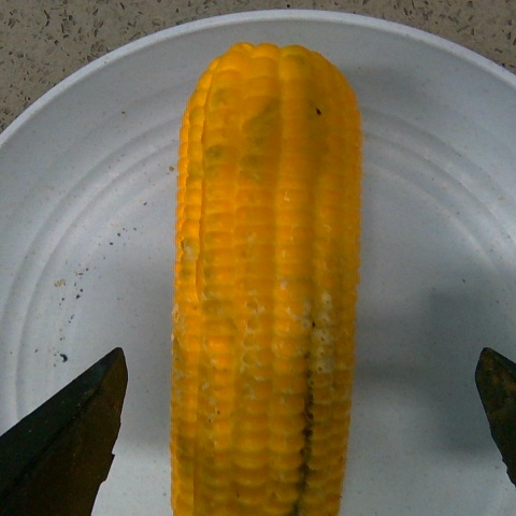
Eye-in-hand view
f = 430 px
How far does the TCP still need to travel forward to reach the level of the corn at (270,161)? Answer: 1.4 centimetres.
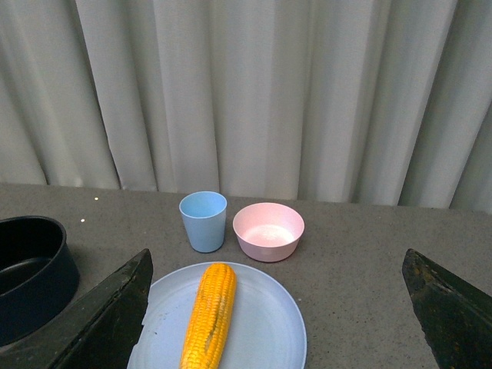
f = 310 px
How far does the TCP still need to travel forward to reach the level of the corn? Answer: 14.6 centimetres.
